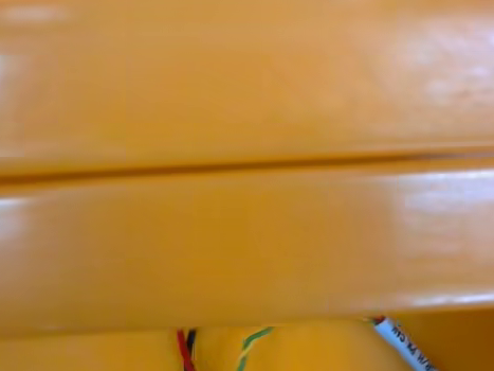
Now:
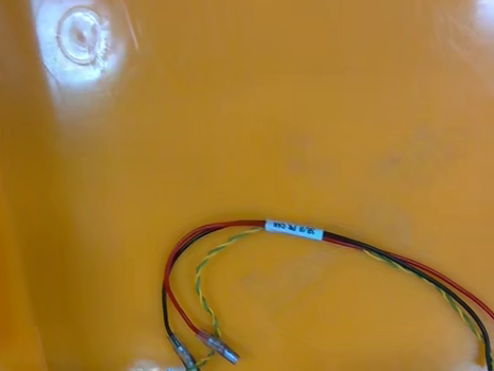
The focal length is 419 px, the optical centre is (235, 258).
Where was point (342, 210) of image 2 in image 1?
out of view
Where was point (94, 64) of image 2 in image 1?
out of view
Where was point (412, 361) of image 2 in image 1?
out of view
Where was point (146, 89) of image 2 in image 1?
out of view
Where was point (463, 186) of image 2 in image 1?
out of view
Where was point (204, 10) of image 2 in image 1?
out of view
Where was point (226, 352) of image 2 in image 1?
out of view
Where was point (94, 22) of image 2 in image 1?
out of view
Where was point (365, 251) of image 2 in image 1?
out of view
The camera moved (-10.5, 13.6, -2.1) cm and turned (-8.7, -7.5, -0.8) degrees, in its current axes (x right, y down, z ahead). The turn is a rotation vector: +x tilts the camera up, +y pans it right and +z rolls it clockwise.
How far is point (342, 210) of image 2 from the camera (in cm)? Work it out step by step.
Match in image 1: out of view, so can't triangulate
Depth by eye ≈ 17.2 cm
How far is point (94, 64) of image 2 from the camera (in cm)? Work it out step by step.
Match in image 1: out of view, so can't triangulate
Depth by eye ≈ 16.3 cm
